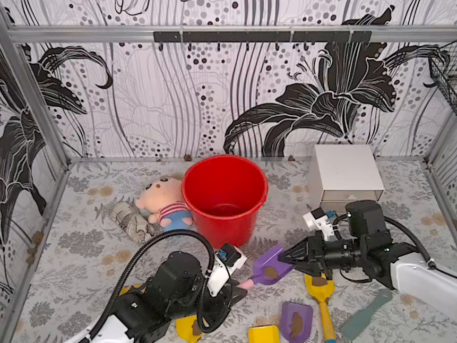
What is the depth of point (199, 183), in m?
0.946
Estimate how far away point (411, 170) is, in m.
1.213
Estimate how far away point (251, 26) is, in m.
0.948
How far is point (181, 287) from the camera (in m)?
0.616
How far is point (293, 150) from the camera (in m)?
1.251
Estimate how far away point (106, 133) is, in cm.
119.2
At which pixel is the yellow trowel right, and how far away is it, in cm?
(322, 293), 94.1 cm
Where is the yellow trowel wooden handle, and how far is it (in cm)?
(265, 342), 85.9 cm
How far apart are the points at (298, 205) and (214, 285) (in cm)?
50.2
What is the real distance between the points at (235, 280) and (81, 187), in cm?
62.2
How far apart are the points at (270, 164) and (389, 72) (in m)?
0.418
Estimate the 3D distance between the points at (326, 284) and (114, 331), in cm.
56.9
